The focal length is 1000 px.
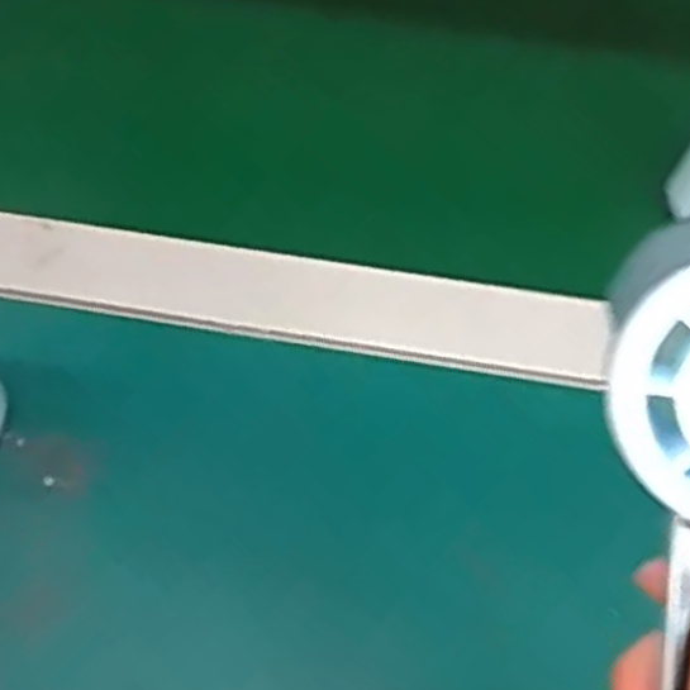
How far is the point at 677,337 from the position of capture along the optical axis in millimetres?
202

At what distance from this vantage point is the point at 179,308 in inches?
18.23

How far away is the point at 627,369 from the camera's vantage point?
0.205 m

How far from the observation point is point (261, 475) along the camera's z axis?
0.449 m

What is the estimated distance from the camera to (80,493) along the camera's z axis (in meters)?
0.429

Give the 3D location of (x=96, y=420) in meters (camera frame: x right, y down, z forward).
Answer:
(-0.106, 0.031, 0.436)

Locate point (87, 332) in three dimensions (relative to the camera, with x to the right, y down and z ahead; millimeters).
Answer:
(-116, -7, 453)

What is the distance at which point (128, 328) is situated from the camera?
1.498 ft

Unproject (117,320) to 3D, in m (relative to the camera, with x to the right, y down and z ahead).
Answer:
(-0.104, -0.012, 0.459)

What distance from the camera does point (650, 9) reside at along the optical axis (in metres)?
0.570

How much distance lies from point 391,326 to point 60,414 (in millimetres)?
151

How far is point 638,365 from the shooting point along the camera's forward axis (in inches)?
8.06

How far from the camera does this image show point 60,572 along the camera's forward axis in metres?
0.427
